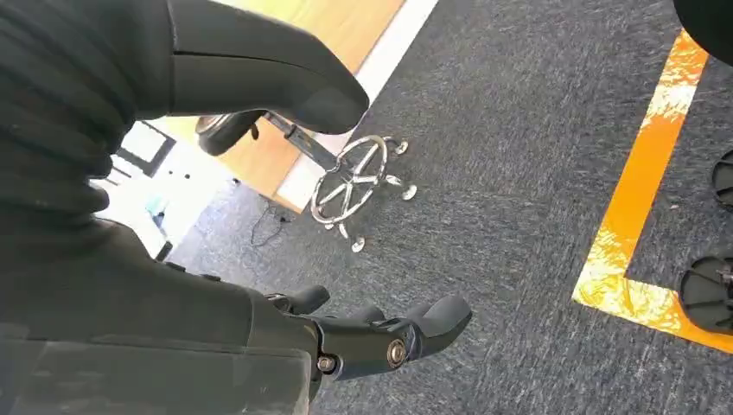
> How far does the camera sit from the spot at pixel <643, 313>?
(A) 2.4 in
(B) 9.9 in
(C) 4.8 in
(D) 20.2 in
(D)
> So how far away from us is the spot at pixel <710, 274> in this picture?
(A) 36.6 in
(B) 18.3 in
(B)
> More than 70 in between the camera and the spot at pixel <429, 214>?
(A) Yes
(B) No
(B)
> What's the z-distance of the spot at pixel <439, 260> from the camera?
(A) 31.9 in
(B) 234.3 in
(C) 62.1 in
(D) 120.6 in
(A)
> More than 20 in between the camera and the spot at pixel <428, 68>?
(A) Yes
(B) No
(A)
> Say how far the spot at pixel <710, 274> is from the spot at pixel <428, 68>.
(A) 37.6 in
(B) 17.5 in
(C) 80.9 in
(A)
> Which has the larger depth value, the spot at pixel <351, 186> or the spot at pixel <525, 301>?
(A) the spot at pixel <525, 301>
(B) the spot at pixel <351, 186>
(B)
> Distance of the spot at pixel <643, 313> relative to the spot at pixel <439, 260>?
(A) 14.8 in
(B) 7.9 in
(A)
